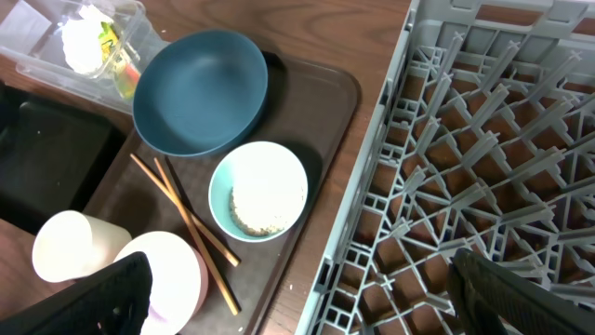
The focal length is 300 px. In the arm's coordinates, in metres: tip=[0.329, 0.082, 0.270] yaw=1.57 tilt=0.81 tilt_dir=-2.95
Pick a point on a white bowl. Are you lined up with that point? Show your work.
White bowl: pixel (261, 167)
Going straight down, the gripper lands at: (340, 279)
Offset right in the picture: about -0.095 m
Offset up in the picture: about 0.136 m
Picture right, in the arm's axes = (cos(yaw), sin(yaw)) = (cos(1.57), sin(1.57)) = (0.001, 1.000)
Picture up, in the arm's axes = (-sin(yaw), cos(yaw)) = (-1.000, 0.001)
Move = offset right * picture right + offset up * picture up = -0.095 * (0.001, 1.000) + 0.136 * (-1.000, 0.001) = (-0.136, -0.095) m
Goal = tip + move = (0.329, 0.082) + (-0.136, -0.095) = (0.193, -0.013) m
Length of the move = sqrt((-0.136)^2 + (-0.095)^2) = 0.166 m
Lined up (within 0.02 m)? 0.166 >= 0.02, so no
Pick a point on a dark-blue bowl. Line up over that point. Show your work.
Dark-blue bowl: pixel (201, 88)
Going straight down, the gripper lands at: (340, 279)
Offset right in the picture: about -0.205 m
Offset up in the picture: about 0.279 m
Picture right, in the arm's axes = (cos(yaw), sin(yaw)) = (cos(1.57), sin(1.57)) = (0.001, 1.000)
Picture up, in the arm's axes = (-sin(yaw), cos(yaw)) = (-1.000, 0.001)
Move = offset right * picture right + offset up * picture up = -0.205 * (0.001, 1.000) + 0.279 * (-1.000, 0.001) = (-0.279, -0.205) m
Goal = tip + move = (0.329, 0.082) + (-0.279, -0.205) = (0.050, -0.123) m
Length of the move = sqrt((-0.279)^2 + (-0.205)^2) = 0.346 m
Lined up before the move (within 0.02 m)? 0.346 >= 0.02, so no
